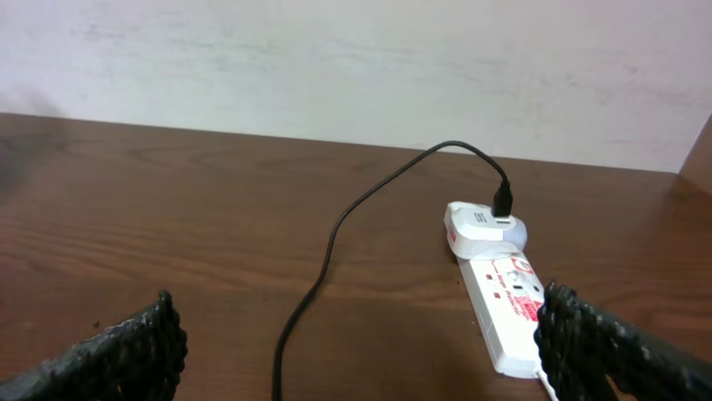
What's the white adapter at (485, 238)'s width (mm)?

About 59 mm

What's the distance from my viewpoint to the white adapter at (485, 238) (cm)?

About 32 cm

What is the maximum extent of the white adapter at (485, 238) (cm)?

About 15 cm

